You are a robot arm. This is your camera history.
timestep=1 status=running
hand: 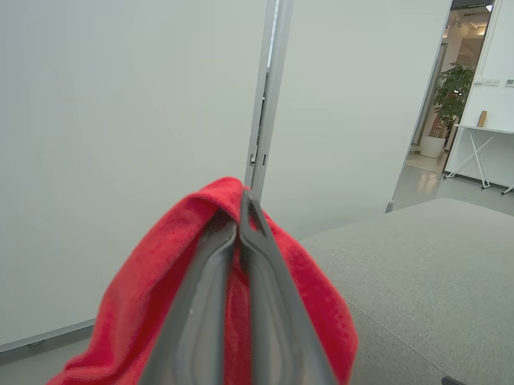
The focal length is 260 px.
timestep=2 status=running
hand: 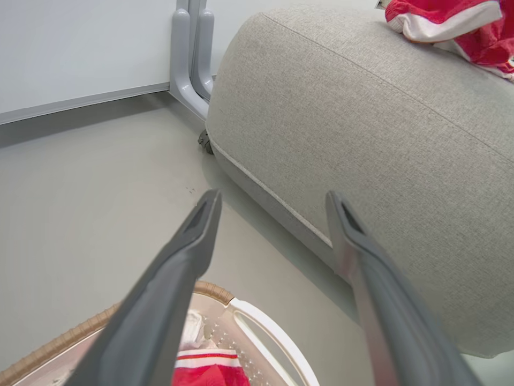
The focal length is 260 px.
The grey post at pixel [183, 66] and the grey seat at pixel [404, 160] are 53 cm apart.
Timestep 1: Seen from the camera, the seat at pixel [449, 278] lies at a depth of 55 cm.
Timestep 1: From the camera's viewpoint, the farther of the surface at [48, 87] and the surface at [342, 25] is the surface at [342, 25].
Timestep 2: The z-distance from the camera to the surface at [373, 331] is 7 cm.
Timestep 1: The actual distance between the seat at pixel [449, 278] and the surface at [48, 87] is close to 84 cm.
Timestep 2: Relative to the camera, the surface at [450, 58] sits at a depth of 30 cm.
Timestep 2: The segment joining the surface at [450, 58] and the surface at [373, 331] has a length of 37 cm.
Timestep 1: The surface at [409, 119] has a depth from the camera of 129 cm.
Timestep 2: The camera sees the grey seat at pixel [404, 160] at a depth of 27 cm.
